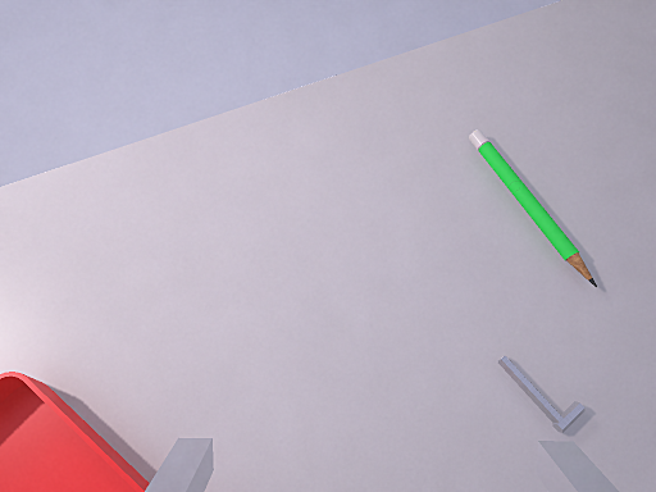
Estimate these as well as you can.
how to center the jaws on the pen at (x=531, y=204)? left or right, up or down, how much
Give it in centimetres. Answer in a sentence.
Getting the TCP in line with the pen at (x=531, y=204) takes 10.9 centimetres to the right and 6.4 centimetres up.
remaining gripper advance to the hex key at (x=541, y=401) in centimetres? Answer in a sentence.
Only counting the approach direction, the hex key at (x=541, y=401) is forward of the fingertip plane by 10.2 centimetres.
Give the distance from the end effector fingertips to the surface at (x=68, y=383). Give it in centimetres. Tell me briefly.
The surface at (x=68, y=383) lies roughly 17.9 centimetres from the fingertips.
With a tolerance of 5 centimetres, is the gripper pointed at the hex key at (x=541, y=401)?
no
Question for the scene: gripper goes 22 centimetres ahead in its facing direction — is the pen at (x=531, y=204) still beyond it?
no
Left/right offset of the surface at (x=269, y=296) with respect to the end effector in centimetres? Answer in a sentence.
To line the gripper up with the surface at (x=269, y=296), it needs to move 4.9 centimetres to the left.
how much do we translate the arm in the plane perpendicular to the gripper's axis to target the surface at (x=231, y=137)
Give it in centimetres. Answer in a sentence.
The lateral and vertical move bringing the gripper in line with the surface at (x=231, y=137) is 8.3 centimetres to the left and 10.7 centimetres up.
